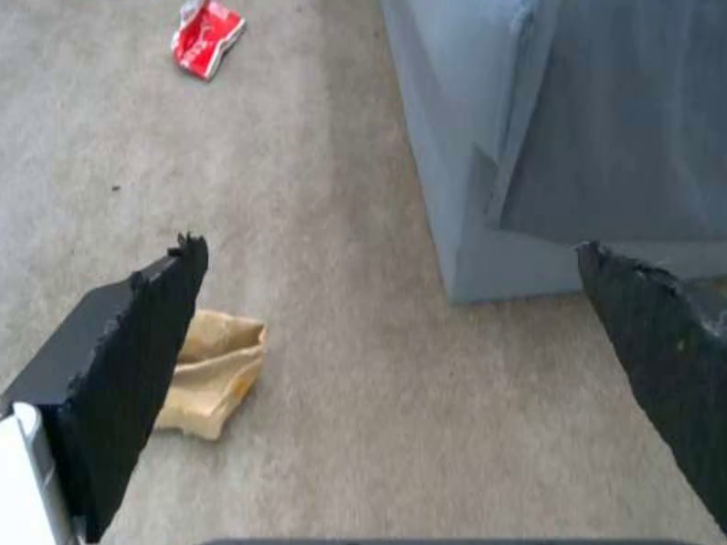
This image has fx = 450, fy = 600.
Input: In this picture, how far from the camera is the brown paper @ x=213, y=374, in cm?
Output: 43 centimetres.
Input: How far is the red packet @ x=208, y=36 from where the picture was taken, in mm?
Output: 802 millimetres.
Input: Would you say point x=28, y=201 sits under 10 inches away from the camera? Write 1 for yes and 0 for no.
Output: 0
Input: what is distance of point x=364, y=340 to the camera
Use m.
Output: 0.50 metres.
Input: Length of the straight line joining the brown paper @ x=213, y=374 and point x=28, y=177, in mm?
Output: 444 millimetres.
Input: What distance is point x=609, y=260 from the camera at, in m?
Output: 0.11 metres.
